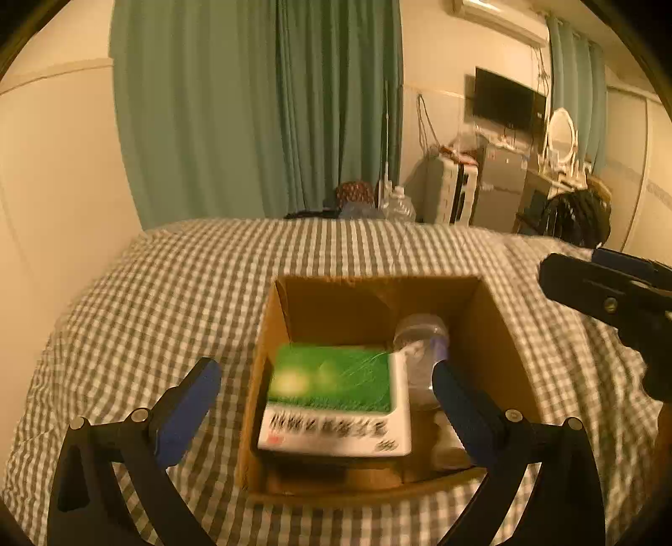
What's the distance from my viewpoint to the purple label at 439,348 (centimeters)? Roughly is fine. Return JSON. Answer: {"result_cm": 22}
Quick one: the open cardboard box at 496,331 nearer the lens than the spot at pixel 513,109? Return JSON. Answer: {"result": true}
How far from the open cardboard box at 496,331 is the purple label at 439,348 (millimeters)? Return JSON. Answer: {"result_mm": 55}
